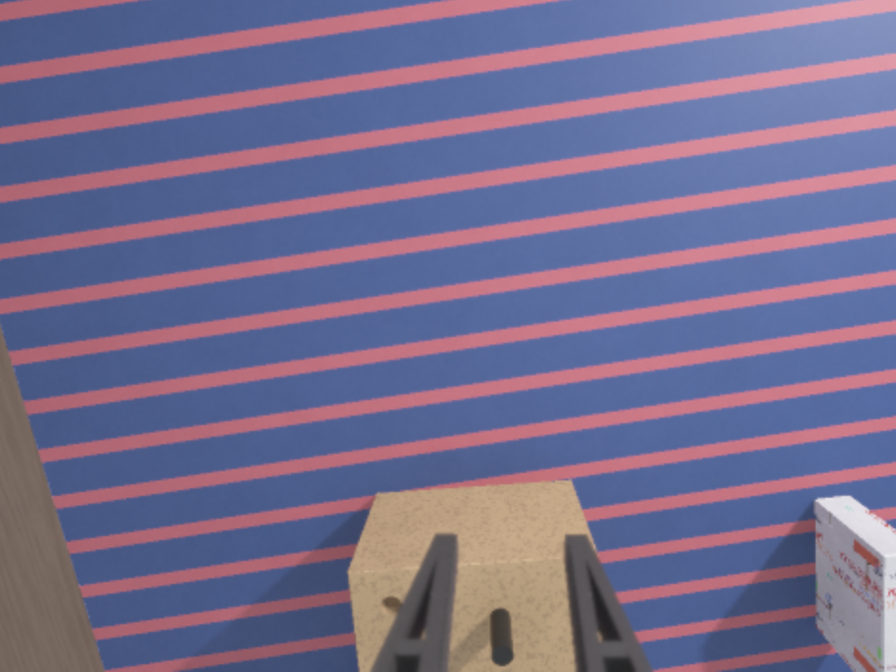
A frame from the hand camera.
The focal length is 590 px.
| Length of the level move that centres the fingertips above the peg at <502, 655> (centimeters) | 10.9 |
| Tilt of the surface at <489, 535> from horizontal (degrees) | 90 |
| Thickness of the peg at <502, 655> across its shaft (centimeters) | 0.9 |
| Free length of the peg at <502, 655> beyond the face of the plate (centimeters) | 2.4 |
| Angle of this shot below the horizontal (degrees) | 79 |
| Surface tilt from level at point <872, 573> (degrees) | 90 |
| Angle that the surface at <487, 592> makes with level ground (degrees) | 0 |
